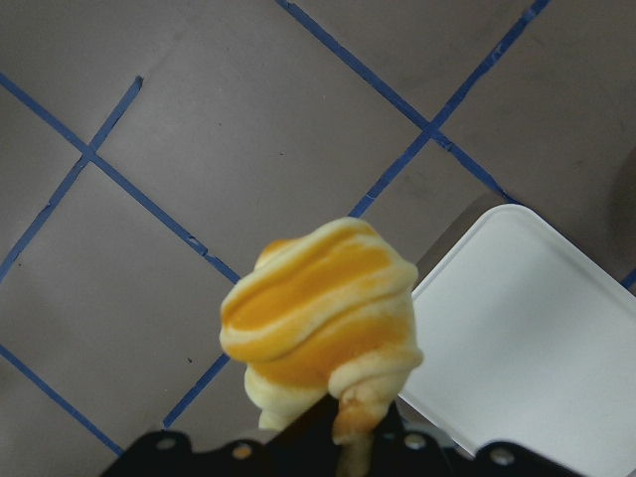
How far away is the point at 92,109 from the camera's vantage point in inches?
18.34

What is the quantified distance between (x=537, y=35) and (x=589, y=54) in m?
0.050

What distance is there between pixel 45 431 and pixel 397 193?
0.485 metres

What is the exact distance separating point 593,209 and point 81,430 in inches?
23.42

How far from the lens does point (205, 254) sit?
1.570ft

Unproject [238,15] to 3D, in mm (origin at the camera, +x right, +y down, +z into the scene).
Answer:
(-82, -210, 437)

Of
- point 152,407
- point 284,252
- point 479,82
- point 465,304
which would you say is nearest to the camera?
point 284,252

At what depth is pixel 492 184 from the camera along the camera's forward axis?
17.23 inches

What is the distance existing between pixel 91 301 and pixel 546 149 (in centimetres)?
48.9

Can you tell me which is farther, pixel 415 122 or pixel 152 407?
pixel 152 407

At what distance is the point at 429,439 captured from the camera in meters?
0.102

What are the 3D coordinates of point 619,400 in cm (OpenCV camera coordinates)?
(29.5, 16.5, 45.6)

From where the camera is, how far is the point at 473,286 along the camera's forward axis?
453mm

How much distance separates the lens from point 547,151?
42.8cm

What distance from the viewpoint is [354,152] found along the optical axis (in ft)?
1.463

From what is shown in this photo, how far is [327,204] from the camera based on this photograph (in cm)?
45.7

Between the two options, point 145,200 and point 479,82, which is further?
point 145,200

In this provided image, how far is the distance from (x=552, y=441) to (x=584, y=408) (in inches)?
1.88

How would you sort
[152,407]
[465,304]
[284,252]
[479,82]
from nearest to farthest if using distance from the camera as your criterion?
[284,252], [479,82], [465,304], [152,407]

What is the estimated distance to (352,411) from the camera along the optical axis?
0.123 m

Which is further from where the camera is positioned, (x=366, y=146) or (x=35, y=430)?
(x=35, y=430)

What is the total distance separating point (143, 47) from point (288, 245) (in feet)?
1.292

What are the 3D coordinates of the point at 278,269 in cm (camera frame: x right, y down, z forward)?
(-1.4, 1.1, 14.1)
